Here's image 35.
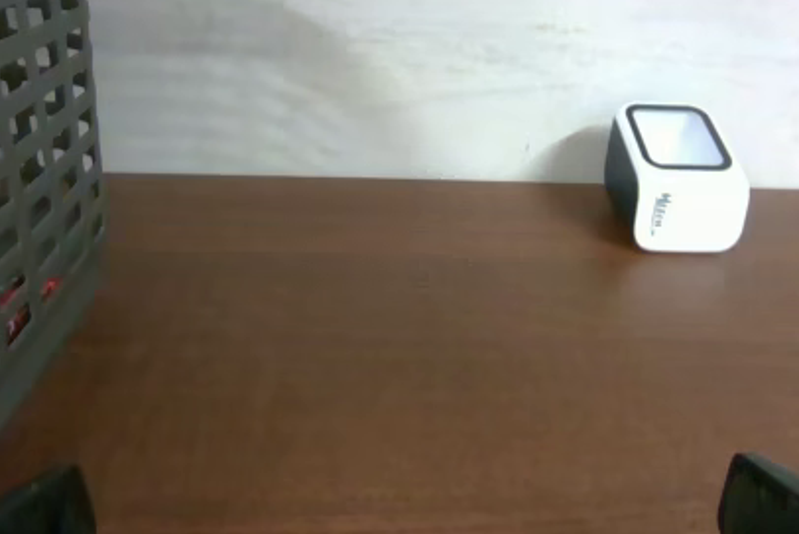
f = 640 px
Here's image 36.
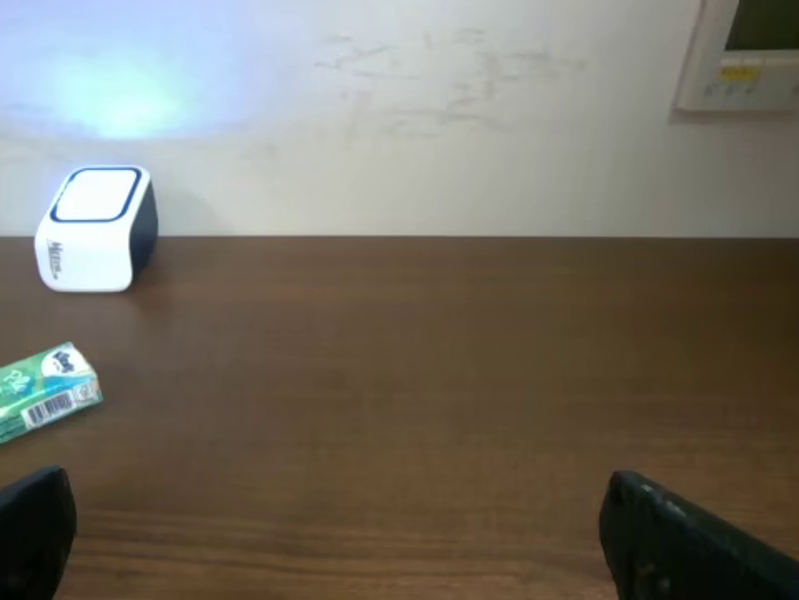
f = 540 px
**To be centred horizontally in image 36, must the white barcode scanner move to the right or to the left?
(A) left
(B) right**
B

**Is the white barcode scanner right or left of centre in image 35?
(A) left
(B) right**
B

